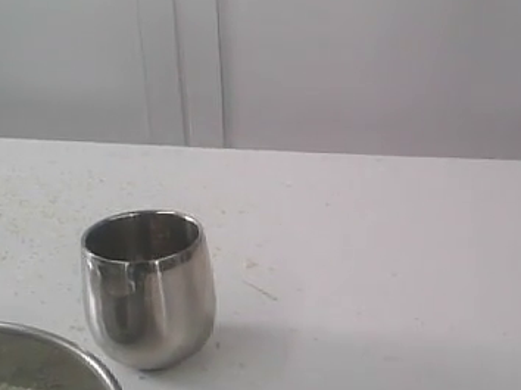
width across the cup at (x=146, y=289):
7.1 centimeters
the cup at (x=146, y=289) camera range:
38.4 centimeters
